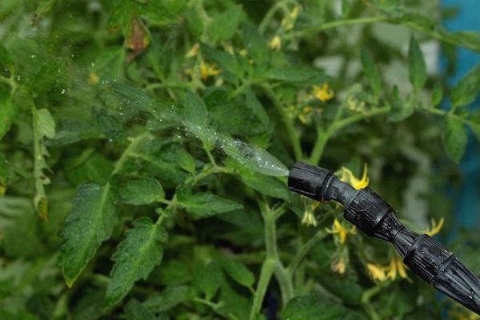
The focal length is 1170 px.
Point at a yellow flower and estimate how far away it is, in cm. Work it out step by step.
Pixel: (354, 179)
Opposite edges: (342, 174), (369, 181)
Span in the image = √((369 − 342)² + (181 − 174)²) = 28 px
Actual span ≈ 1.9 cm
Depth = focal length × actual span ÷ span in the image = 1170 × 1.9 ÷ 28 = 79.4 cm
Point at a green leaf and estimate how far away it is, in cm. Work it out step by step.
Pixel: (86, 229)
Opposite edges: (66, 283), (101, 186)
Span in the image = √((101 − 66)² + (283 − 186)²) = 103 px
Actual span ≈ 6.9 cm
Depth = focal length × actual span ÷ span in the image = 1170 × 6.9 ÷ 103 = 78.4 cm
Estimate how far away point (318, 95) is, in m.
0.909
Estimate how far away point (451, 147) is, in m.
0.883
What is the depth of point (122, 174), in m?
0.837
